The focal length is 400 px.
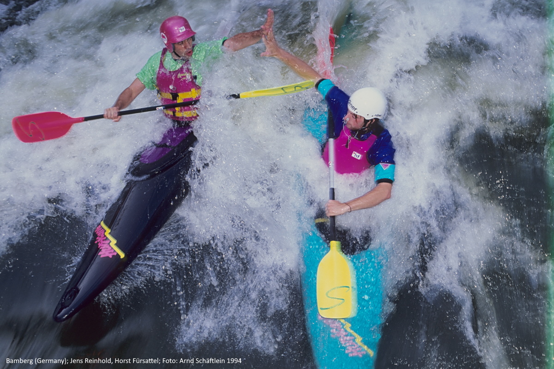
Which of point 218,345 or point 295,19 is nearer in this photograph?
point 218,345

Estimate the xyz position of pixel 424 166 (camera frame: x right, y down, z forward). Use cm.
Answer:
(131, -16, 351)

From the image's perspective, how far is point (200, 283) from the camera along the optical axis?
3.25 metres

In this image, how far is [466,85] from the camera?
154 inches

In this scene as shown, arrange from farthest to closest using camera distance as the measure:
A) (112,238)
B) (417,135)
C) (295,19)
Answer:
(295,19) > (417,135) > (112,238)

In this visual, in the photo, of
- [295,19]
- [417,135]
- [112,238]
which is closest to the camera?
[112,238]

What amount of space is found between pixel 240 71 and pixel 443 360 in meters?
3.01

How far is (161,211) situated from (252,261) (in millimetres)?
836

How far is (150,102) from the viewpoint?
378cm

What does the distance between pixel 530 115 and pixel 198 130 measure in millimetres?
3381

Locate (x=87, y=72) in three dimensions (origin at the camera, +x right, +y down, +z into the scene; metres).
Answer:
(-1.94, -1.14, 4.05)

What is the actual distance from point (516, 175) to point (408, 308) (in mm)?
1814

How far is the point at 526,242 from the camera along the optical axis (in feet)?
12.0

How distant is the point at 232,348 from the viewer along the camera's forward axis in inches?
122

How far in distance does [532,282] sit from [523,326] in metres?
0.41

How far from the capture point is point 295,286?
3156 mm

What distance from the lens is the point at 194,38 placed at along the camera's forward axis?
128 inches

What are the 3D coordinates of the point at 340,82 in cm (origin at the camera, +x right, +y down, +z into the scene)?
(59, -95, 370)

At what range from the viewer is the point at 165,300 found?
3.21m

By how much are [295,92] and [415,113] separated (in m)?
1.12

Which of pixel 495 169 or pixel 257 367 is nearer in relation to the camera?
pixel 257 367

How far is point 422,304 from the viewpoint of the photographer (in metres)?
3.21
